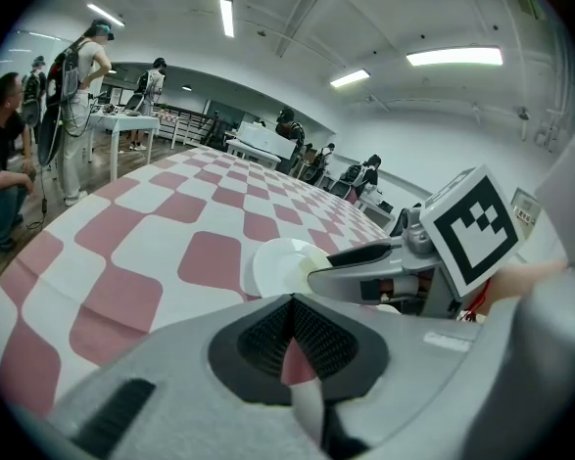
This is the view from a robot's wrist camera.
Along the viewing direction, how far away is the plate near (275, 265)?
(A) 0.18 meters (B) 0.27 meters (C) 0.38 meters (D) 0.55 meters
A
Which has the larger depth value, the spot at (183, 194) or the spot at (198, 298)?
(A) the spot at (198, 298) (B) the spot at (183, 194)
B
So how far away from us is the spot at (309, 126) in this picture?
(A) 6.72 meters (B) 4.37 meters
B
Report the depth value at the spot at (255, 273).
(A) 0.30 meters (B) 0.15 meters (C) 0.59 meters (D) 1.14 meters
B
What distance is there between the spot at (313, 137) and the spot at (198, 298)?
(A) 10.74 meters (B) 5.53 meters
B
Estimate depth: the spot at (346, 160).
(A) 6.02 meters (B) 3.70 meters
B
